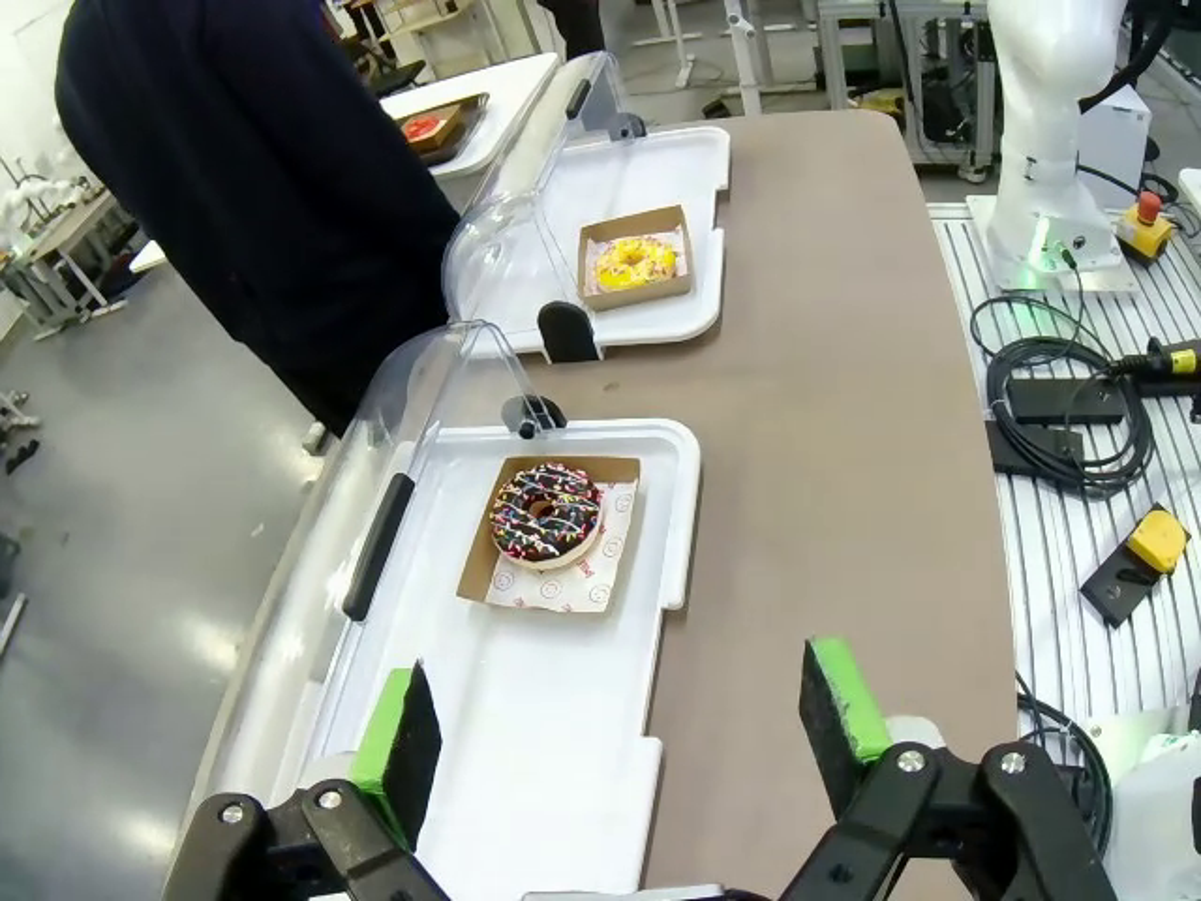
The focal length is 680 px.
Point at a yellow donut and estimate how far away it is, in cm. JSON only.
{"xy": [635, 261], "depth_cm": 74.9}
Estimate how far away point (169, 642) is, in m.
1.866
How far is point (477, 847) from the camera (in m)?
0.425
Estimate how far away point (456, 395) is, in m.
0.462
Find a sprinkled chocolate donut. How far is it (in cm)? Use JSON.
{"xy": [545, 515], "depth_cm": 57.5}
